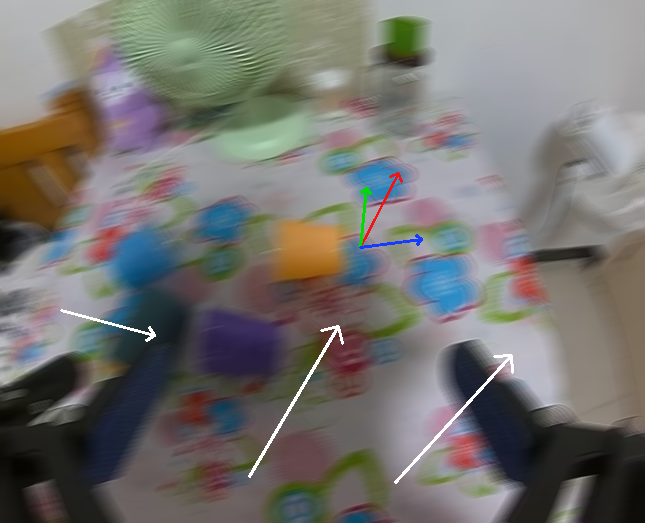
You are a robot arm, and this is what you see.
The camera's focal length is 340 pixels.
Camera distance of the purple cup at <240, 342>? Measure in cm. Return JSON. {"answer_cm": 27.9}
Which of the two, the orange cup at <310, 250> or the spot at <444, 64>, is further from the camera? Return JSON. {"answer": "spot at <444, 64>"}
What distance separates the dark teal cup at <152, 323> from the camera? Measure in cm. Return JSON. {"answer_cm": 30.1}
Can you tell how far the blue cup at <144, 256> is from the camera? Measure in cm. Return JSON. {"answer_cm": 34.1}
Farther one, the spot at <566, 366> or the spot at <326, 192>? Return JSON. {"answer": "spot at <566, 366>"}
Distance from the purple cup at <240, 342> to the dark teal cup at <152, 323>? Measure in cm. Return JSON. {"answer_cm": 10.1}
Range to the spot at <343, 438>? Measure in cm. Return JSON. {"answer_cm": 28.3}
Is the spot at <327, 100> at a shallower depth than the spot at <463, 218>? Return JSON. {"answer": false}
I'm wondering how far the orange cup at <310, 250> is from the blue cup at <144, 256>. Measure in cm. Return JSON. {"answer_cm": 18.9}
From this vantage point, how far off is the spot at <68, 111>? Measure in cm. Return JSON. {"answer_cm": 47.9}
